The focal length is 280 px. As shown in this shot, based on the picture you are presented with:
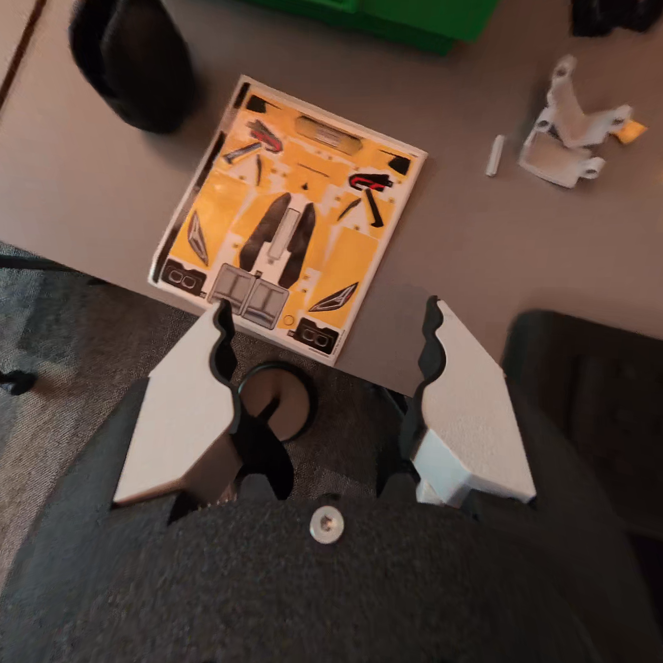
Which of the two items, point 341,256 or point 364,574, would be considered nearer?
point 364,574

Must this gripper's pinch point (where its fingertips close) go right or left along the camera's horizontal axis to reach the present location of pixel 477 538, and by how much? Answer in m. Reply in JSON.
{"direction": "right", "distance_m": 0.025}

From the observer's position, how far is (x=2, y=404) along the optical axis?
849 millimetres

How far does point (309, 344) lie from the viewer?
0.161 metres

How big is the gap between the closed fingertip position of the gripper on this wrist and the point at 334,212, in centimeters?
5.6

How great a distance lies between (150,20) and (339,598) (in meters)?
0.214

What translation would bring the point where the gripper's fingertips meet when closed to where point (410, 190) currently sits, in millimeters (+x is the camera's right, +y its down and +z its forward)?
(47, -68, 11)

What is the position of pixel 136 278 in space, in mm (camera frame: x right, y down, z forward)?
(-113, -31, 162)

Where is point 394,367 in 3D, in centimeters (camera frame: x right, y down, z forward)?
(3.6, 2.1, 16.2)

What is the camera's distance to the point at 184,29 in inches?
6.46

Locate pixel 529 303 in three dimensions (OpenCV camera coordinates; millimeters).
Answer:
(116, -17, 162)

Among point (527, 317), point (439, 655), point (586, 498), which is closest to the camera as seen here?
point (439, 655)

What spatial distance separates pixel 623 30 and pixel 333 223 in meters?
0.210

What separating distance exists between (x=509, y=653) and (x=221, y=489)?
0.194ft

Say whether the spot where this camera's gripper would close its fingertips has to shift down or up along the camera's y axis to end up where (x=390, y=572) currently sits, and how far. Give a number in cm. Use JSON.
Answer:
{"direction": "down", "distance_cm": 5.3}

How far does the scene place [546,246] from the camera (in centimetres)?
16.3

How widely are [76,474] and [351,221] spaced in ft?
0.510

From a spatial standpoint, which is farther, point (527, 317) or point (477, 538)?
point (527, 317)

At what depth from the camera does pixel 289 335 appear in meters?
0.161

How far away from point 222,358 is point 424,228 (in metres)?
0.133

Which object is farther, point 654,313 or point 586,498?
point 654,313

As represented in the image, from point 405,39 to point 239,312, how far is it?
185 millimetres

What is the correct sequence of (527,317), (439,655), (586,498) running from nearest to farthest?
(439,655), (586,498), (527,317)

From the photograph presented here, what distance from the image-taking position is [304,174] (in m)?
0.163

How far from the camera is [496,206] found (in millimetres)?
163

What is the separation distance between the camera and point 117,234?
0.531 feet

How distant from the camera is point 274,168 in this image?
16.3 cm
